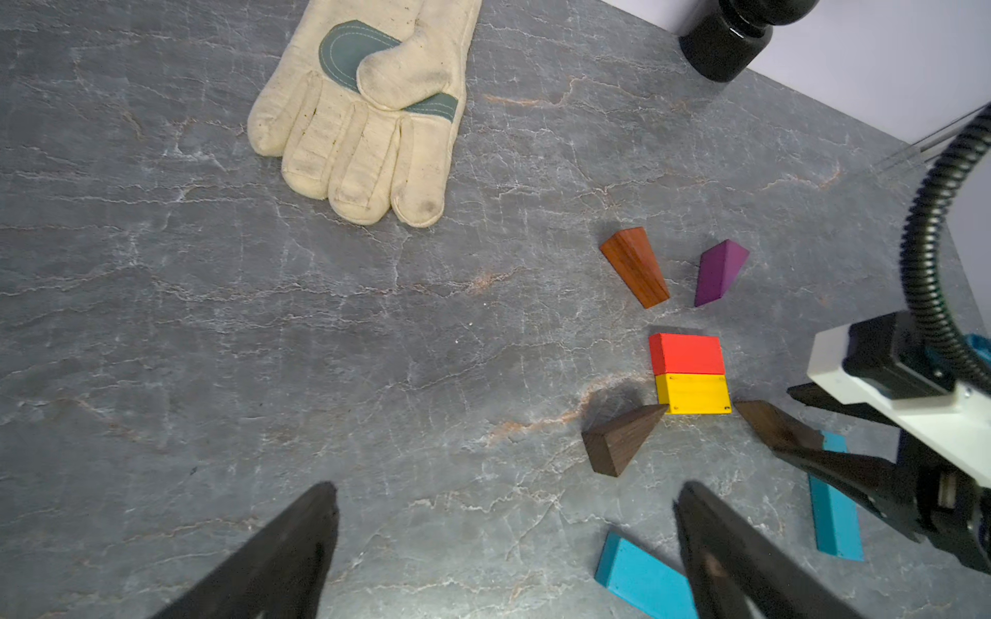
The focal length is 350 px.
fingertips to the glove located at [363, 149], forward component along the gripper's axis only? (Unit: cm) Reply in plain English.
In the pointing direction, the distance still to close between the jaws and the glove located at [363, 149] is 20.7 cm.
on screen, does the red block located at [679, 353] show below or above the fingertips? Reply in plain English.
In the picture, the red block located at [679, 353] is above the fingertips.
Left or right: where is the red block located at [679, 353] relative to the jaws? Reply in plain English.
Relative to the end effector, the red block located at [679, 353] falls on the right.
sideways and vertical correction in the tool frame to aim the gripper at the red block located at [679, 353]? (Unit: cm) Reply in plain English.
The in-plane displacement from the gripper axis to the red block located at [679, 353] amounts to 14.4 cm right and 7.1 cm down.
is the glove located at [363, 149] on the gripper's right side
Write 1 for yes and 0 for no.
0
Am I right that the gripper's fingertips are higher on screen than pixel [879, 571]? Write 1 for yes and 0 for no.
1.
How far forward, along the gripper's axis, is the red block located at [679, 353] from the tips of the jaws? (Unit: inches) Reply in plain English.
Ignoring sideways offset, the red block located at [679, 353] is ahead of the fingertips along the approach axis by 6.7 in.
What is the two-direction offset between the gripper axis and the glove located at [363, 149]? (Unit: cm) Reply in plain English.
Aligning the claw with the glove located at [363, 149] in the gripper's own frame takes 9.8 cm left and 6.9 cm up.
